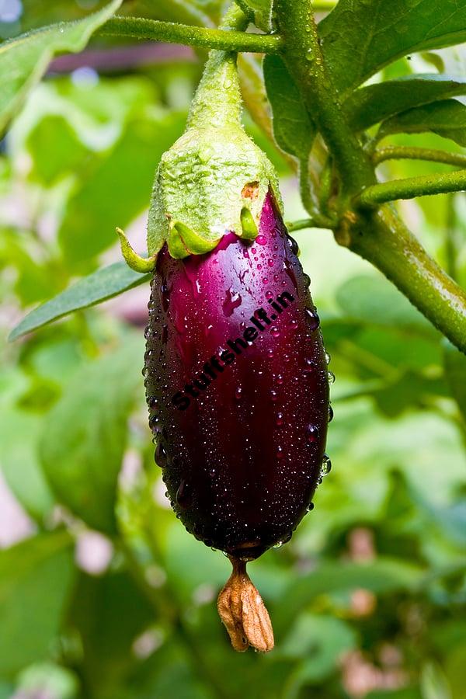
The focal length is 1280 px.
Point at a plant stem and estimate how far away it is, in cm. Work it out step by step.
Position in the image: (192, 36)
Edges: (103, 25), (282, 46)
Size in pixels = √((282 - 103)² + (46 - 25)²) = 180 px
True size ≈ 4.4 cm
Depth = focal length × true size / size in pixels = 1280 × 4.4 / 180 = 31.3 cm
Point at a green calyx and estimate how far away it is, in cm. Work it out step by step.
Position in the image: (210, 168)
Edges: (192, 254), (241, 12)
Size in pixels = √((241 - 192)² + (254 - 12)²) = 247 px
True size ≈ 6.2 cm
Depth = focal length × true size / size in pixels = 1280 × 6.2 / 247 = 32.1 cm
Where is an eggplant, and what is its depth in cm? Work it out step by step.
Position in the image: (230, 346)
Edges: (234, 10), (258, 648)
Size in pixels = √((258 - 234)² + (648 - 10)²) = 638 px
True size ≈ 15.8 cm
Depth = focal length × true size / size in pixels = 1280 × 15.8 / 638 = 31.7 cm
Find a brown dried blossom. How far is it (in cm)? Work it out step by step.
Position in the image: (245, 612)
Edges: (230, 558), (256, 649)
Size in pixels = √((256 - 230)² + (649 - 558)²) = 95 px
True size ≈ 2.4 cm
Depth = focal length × true size / size in pixels = 1280 × 2.4 / 95 = 32.3 cm
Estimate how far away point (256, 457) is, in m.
0.315
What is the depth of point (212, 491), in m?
0.318
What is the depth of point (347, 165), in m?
0.345
